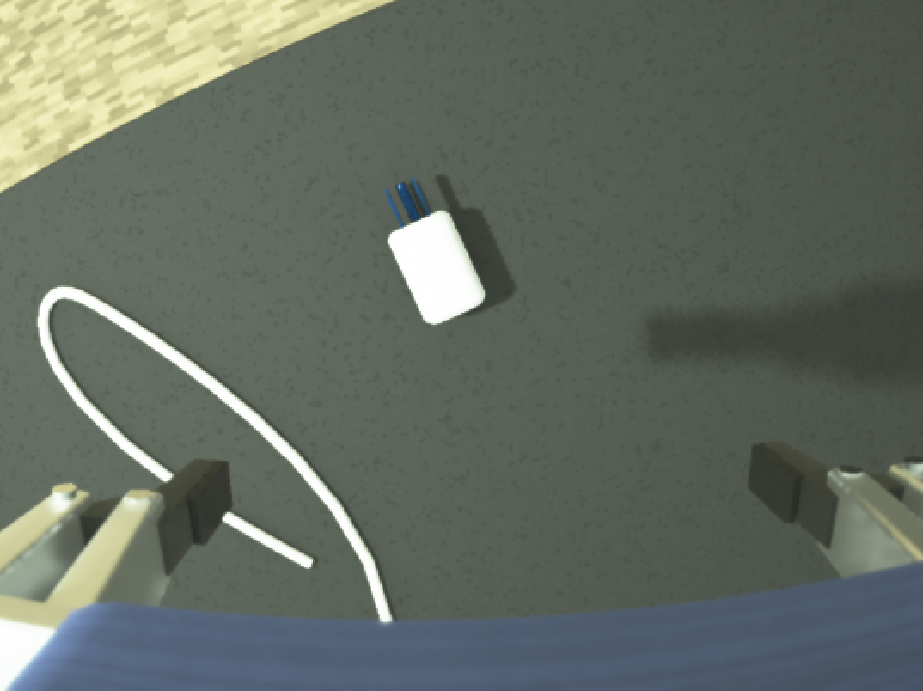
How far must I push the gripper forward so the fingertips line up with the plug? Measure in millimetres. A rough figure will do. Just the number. 170
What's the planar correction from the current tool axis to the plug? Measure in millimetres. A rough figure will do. left by 14 / up by 32
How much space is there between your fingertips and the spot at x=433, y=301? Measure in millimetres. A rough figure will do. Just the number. 172
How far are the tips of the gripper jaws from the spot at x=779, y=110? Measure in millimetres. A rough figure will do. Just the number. 282
